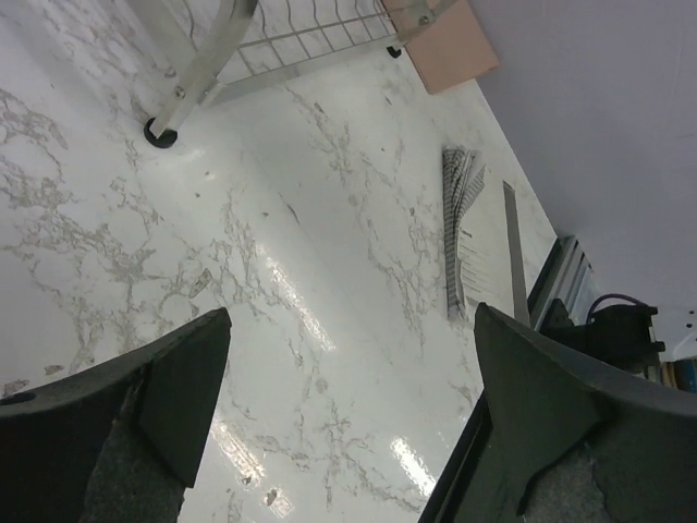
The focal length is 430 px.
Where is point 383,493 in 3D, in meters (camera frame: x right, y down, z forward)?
(0.026, 0.207, 0.383)

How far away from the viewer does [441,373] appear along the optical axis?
0.478 m

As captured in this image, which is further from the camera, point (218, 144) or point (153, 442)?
point (218, 144)

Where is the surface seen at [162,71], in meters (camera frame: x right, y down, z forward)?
(-0.156, -0.157, 0.345)

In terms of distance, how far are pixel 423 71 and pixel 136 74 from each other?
416mm

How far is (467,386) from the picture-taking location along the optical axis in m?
0.504

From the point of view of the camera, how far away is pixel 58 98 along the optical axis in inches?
11.33

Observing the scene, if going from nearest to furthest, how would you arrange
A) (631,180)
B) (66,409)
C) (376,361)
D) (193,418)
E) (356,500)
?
1. (66,409)
2. (193,418)
3. (356,500)
4. (376,361)
5. (631,180)

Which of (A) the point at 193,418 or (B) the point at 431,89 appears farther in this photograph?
(B) the point at 431,89

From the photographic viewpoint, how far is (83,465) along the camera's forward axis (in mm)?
69

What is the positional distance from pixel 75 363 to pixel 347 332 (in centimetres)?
22.0

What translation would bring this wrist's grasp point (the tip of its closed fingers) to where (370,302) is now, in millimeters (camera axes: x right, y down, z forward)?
(18, 21, 285)

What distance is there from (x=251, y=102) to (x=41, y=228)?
21.0 cm

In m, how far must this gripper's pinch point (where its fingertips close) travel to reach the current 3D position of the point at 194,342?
0.054

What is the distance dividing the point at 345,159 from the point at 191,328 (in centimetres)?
37.1

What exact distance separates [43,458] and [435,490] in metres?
0.437

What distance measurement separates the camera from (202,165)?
34.8 centimetres

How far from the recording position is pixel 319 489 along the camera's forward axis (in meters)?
0.343

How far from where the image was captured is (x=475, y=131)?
68.8 cm

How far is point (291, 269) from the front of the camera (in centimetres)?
38.0

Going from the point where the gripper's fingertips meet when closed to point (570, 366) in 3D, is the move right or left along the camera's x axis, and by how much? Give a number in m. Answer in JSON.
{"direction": "right", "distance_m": 0.047}

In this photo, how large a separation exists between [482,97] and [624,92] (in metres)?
0.227

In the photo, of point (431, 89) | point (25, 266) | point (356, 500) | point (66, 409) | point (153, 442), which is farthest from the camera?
point (431, 89)

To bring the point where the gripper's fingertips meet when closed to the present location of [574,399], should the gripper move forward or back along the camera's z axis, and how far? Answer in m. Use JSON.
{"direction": "back", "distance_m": 0.068}

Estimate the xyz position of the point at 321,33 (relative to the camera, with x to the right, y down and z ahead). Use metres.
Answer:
(-0.038, -0.269, 0.495)

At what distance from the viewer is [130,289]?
0.944ft

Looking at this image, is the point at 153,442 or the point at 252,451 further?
the point at 252,451
